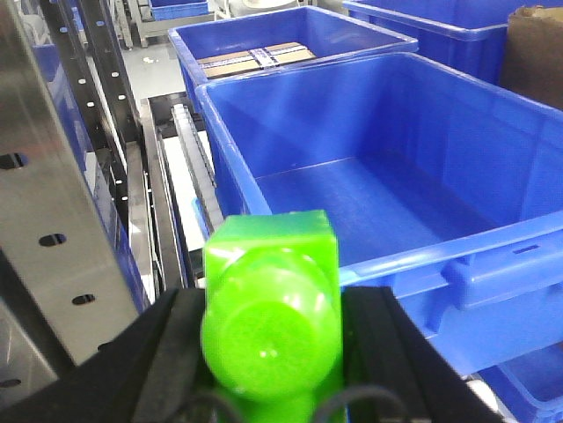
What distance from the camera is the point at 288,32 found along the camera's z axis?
1.086m

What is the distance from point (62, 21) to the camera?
0.686 m

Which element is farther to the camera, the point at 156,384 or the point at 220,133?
the point at 220,133

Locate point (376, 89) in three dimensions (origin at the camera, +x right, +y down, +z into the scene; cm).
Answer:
(15.5, -15.0, 64.2)

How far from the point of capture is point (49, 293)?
22.7cm

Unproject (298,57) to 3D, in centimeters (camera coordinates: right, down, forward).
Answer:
(6.5, -30.8, 100.4)

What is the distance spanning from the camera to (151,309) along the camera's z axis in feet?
0.331

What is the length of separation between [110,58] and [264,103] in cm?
37.8

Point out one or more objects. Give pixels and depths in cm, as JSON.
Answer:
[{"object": "green block", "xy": [270, 290], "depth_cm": 8.5}, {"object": "blue bin", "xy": [439, 150], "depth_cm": 59.1}]

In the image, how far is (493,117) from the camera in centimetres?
48.7

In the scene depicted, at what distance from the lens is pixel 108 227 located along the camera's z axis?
0.751 feet

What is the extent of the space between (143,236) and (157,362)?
52.2 cm

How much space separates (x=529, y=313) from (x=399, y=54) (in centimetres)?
42.1

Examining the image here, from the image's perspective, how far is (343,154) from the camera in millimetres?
688

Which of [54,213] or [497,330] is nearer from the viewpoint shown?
[54,213]

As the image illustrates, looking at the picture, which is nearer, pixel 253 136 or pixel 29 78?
pixel 29 78

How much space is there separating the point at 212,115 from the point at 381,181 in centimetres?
27.5

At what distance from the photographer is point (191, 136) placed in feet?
2.806
